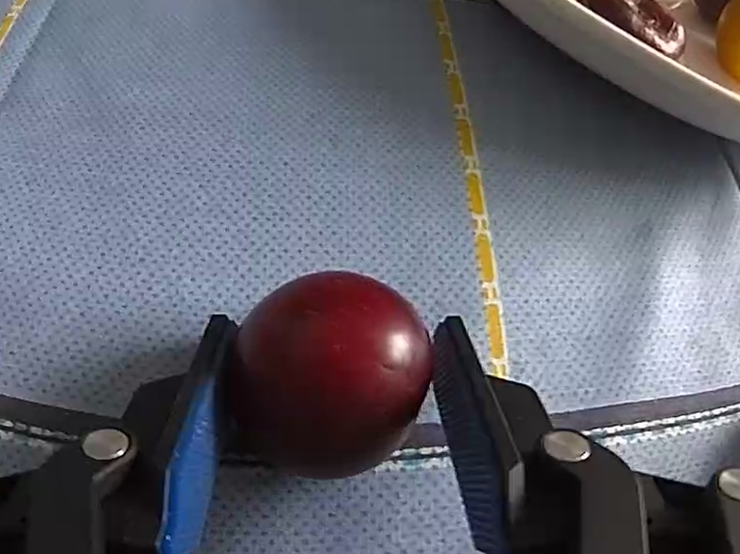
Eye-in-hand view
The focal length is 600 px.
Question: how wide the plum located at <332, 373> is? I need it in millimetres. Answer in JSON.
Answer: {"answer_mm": 35}

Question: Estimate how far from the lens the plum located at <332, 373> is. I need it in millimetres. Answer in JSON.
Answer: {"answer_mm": 94}

